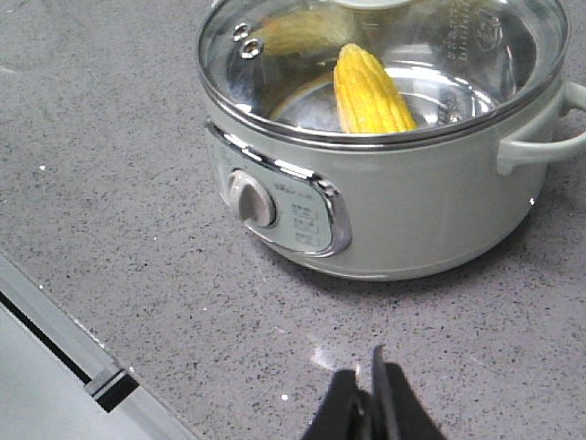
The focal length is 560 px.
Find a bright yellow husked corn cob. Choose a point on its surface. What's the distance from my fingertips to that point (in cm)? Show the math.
Where the fingertips would meet: at (372, 411), depth ~ 11.7 cm
Bright yellow husked corn cob: at (370, 104), depth ~ 39.5 cm
Forward = object depth - fingertip depth = 39.5 - 11.7 = 27.8 cm
Right of the fingertips ~ 0.6 cm
Down from the fingertips ~ -14.1 cm
Straight-line distance = sqrt(forward**2 + right**2 + down**2) = sqrt(27.8**2 + 0.6**2 + (-14.1)**2) = 31.2 cm
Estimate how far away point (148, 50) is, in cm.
64.7
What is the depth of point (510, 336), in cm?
37.2
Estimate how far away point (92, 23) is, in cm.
69.9
